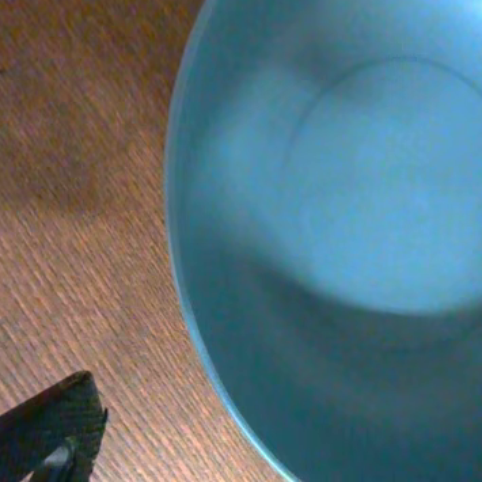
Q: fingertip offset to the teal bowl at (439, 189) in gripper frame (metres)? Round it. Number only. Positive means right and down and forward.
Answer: (0.06, -0.01, 0.10)
